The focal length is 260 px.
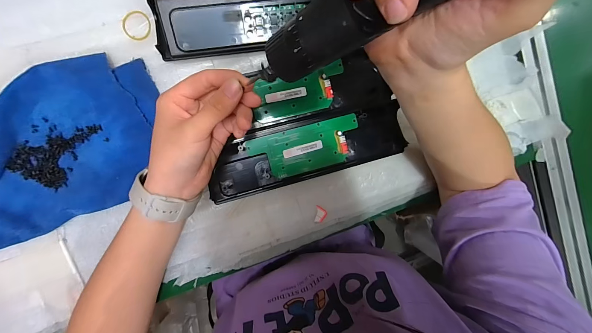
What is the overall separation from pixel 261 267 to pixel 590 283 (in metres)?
0.504

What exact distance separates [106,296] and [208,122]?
19.3 centimetres

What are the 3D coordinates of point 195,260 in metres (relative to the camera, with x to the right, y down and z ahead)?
(-0.125, 0.117, 0.324)

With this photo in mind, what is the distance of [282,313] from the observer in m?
0.273

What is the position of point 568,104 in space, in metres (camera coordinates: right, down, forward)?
(0.872, -0.197, 0.834)

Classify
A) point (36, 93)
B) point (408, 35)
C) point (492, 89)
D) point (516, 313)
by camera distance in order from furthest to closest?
point (492, 89), point (36, 93), point (516, 313), point (408, 35)

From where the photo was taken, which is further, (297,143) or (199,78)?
(297,143)

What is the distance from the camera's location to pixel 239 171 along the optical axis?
0.320m

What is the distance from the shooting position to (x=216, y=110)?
0.706 ft

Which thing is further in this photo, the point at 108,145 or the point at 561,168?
the point at 561,168

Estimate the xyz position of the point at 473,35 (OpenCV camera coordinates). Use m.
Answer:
(0.080, -0.059, 0.117)

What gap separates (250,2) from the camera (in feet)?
0.890

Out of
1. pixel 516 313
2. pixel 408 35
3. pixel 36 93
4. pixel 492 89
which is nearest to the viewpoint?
pixel 408 35

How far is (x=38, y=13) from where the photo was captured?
0.896 ft

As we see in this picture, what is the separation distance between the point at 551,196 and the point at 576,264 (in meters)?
0.113

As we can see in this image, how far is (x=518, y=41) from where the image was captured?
359mm

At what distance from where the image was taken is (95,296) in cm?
24.9

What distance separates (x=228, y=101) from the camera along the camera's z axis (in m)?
0.217

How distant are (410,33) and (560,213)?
444mm

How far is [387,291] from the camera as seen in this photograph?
0.834ft

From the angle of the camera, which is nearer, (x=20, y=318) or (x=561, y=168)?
(x=20, y=318)

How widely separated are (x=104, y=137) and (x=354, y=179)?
299mm

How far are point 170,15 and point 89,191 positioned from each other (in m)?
0.212
